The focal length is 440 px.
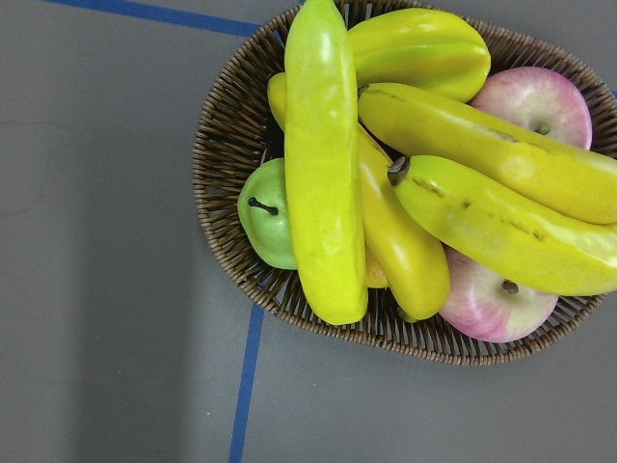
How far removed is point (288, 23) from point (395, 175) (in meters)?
0.14

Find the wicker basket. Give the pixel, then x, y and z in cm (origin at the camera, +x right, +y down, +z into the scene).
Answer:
(217, 146), at (-6.2, -5.6, 30.0)

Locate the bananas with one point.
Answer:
[322, 164]

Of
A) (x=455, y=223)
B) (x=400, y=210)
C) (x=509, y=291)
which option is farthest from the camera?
(x=509, y=291)

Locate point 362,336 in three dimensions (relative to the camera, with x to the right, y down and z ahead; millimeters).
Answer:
(36, 71, 299)

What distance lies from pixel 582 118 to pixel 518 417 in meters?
0.25

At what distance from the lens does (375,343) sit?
29.9 centimetres

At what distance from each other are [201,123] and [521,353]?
0.868 feet

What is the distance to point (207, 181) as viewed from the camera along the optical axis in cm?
29.6

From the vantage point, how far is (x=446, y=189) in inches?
8.51

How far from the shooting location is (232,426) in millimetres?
356

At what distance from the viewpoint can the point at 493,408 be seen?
36.8 centimetres

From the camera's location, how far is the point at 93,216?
0.33 metres

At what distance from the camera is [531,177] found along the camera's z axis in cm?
23.0

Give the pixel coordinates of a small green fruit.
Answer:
(269,211)

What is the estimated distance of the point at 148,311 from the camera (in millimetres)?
343

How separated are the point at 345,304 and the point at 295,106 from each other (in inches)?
4.23

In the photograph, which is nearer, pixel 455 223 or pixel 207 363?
pixel 455 223

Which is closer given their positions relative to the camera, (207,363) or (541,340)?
(541,340)

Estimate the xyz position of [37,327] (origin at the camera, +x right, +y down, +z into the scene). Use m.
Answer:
(-0.208, 0.075, 0.339)
